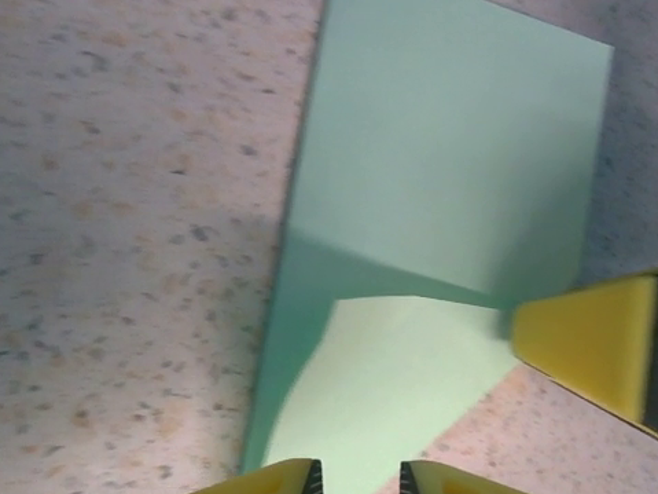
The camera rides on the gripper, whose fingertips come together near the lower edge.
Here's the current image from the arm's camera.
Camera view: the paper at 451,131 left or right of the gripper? Going by the photo, right.
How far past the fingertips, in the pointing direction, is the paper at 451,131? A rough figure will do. Around 5 inches to go.
